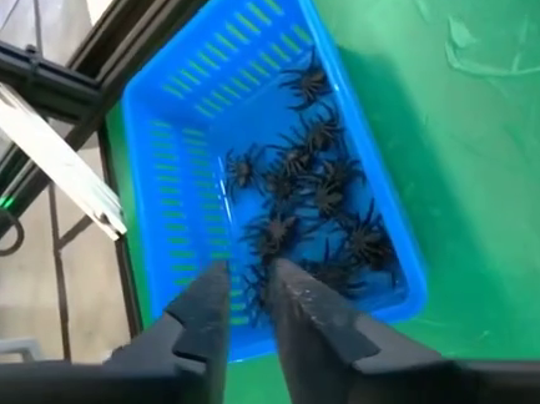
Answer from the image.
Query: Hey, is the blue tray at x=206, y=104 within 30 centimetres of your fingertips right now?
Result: Yes.
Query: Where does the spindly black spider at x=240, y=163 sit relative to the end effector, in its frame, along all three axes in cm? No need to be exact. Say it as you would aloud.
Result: Left: zero centimetres; up: zero centimetres; forward: thirteen centimetres.
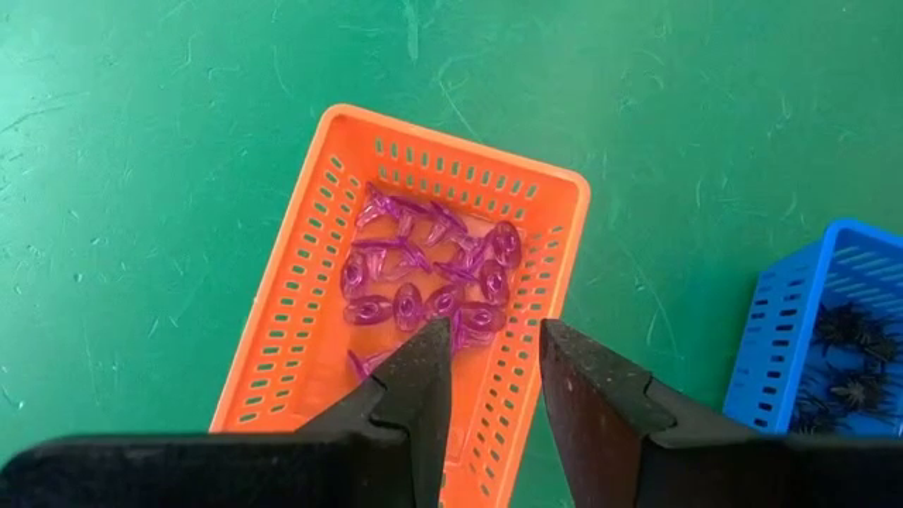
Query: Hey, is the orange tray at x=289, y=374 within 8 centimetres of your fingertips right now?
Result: No.
